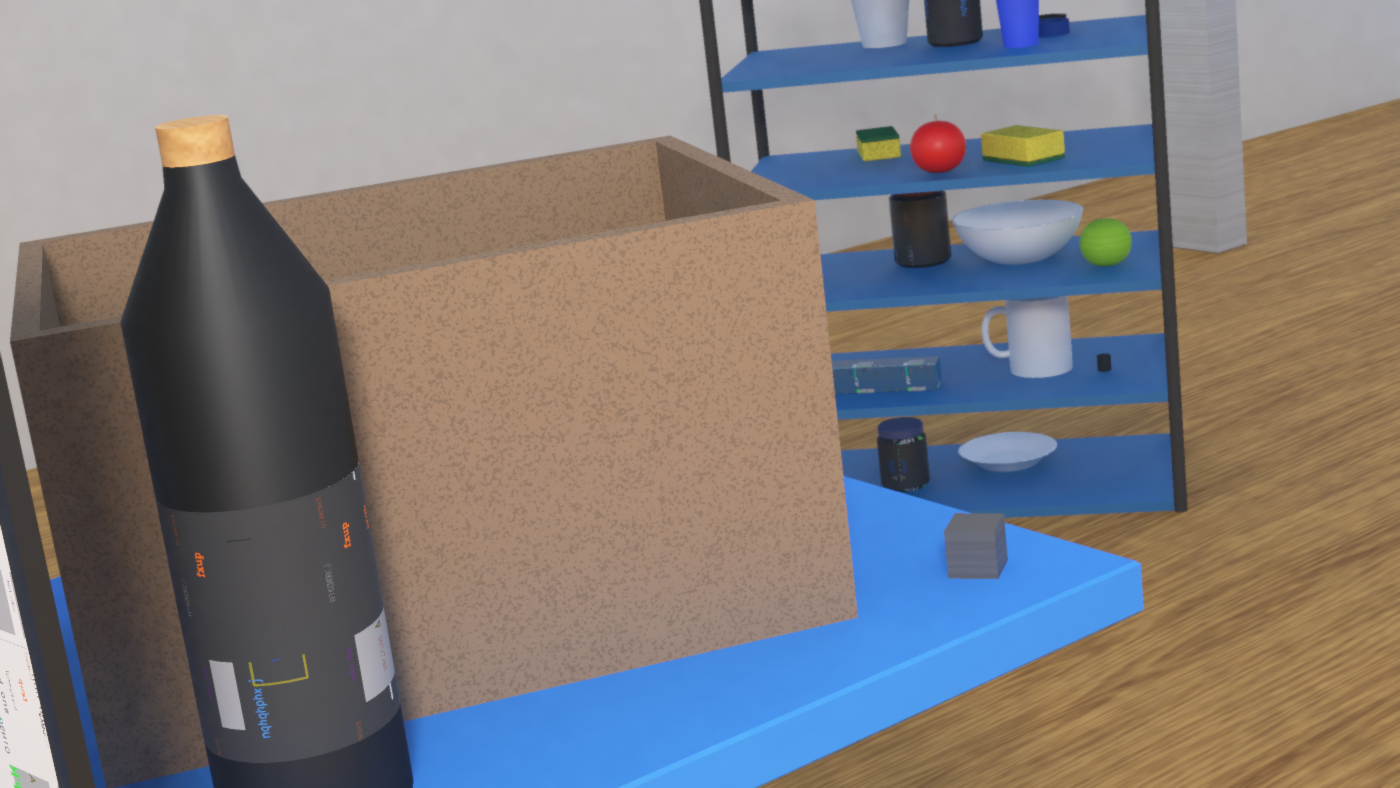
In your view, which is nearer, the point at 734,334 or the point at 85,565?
the point at 85,565

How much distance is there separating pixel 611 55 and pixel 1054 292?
1.685 meters

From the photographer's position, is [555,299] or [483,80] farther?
[483,80]

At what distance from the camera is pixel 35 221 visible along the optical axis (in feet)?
12.141

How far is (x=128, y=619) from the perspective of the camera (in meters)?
0.978

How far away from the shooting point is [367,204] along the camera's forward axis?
1.212 metres

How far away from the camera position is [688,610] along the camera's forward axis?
3.470 ft

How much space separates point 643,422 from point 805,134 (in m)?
3.624

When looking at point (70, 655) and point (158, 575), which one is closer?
point (158, 575)

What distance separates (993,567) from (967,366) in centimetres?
199.0

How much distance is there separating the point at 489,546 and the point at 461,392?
0.258 feet

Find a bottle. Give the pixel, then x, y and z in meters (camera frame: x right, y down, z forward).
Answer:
[259,485], at (-0.182, 0.038, 0.872)

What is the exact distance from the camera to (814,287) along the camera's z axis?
1.036 meters

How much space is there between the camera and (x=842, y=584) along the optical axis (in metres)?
1.079

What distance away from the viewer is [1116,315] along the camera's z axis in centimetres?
390.2

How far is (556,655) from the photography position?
104.3 cm

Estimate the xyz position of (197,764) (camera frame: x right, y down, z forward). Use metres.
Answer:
(-0.240, 0.177, 1.004)

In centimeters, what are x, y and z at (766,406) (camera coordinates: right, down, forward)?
(3.3, 0.6, 104.4)
